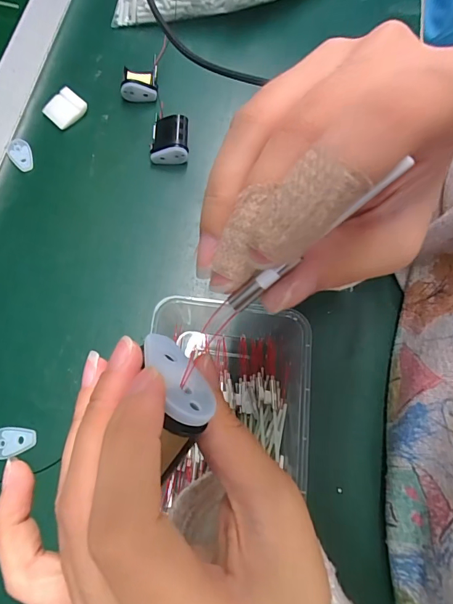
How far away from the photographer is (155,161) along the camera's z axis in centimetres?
36.3

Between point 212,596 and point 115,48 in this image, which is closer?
point 212,596

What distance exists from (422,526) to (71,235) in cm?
34.0

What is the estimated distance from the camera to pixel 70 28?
1.333ft

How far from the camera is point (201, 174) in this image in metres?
0.37

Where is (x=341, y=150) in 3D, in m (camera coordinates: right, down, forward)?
(0.024, -0.032, 0.083)

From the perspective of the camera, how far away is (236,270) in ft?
0.33

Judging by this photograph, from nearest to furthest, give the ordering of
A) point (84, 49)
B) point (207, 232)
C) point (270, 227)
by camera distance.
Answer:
point (270, 227) → point (207, 232) → point (84, 49)

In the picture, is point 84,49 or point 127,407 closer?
point 127,407

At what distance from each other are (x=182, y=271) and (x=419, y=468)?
220 mm

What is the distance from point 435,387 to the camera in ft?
0.84

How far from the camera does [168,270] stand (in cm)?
34.2

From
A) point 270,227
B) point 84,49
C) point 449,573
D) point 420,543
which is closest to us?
point 270,227

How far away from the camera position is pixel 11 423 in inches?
11.91

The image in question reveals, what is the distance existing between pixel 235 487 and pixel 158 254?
0.25m

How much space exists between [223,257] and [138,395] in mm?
42

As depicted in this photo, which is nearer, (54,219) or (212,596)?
(212,596)

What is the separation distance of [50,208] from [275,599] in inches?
13.51

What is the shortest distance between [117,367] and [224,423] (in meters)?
0.04

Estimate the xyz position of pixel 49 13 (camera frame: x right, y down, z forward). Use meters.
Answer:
(-0.204, -0.334, 0.405)

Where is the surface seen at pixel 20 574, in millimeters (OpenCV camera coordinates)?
(-65, 84, 123)

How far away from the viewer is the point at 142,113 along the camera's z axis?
0.39 m

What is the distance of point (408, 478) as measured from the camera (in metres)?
0.27
